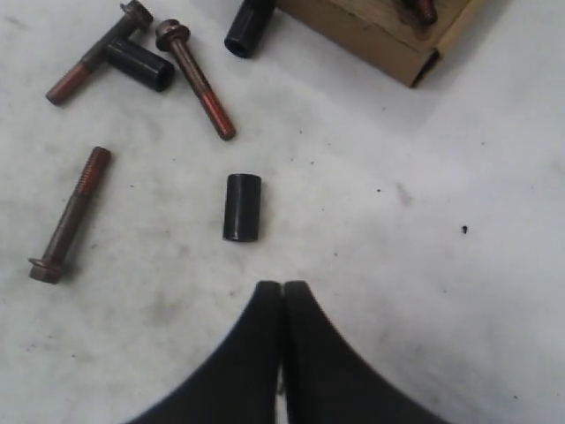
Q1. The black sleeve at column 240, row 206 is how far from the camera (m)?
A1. about 0.203 m

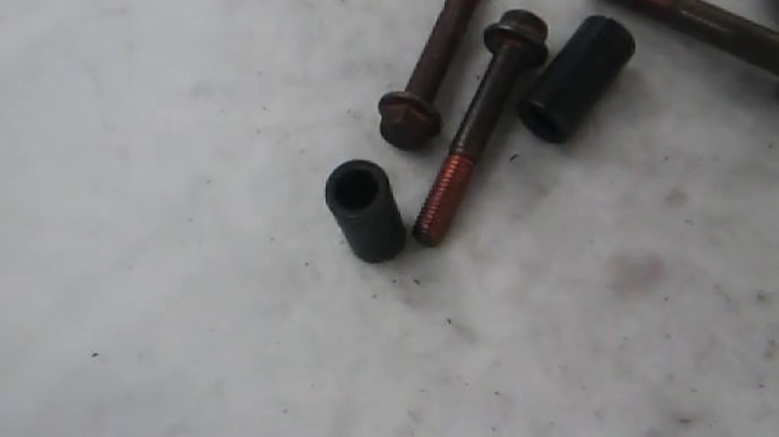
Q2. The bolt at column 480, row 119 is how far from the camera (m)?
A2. about 0.216 m

